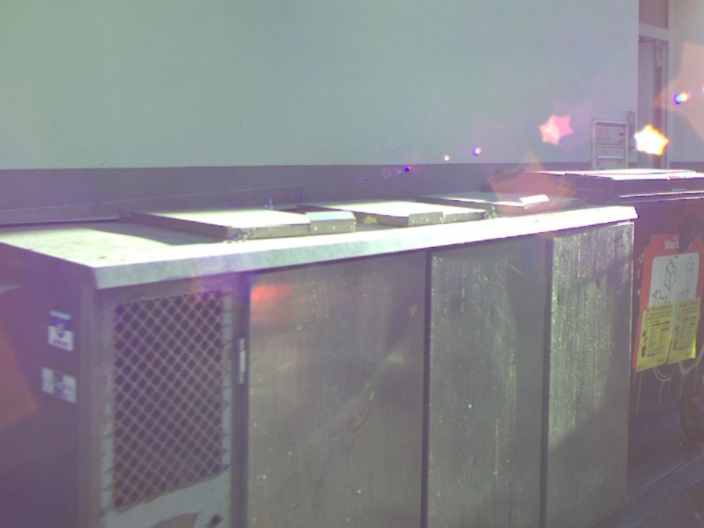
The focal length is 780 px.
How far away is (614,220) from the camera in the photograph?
118 inches

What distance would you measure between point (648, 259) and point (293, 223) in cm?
174

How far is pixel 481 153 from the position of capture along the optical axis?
3.94 metres

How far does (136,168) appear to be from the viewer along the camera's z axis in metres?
2.59

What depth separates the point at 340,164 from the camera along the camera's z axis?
324cm

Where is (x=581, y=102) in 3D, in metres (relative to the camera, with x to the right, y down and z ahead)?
(1.35, -0.92, 4.57)

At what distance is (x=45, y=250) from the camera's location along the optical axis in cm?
231

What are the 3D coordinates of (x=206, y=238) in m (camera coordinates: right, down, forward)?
(-0.51, -0.09, 2.72)

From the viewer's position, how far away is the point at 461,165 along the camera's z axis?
3.80 meters

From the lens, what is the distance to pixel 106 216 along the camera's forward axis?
7.74 ft

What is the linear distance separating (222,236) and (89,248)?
504 mm

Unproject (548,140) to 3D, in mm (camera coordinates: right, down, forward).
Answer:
(1100, -668, 4357)

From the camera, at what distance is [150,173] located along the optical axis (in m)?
2.63

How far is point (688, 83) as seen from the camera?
19.6ft
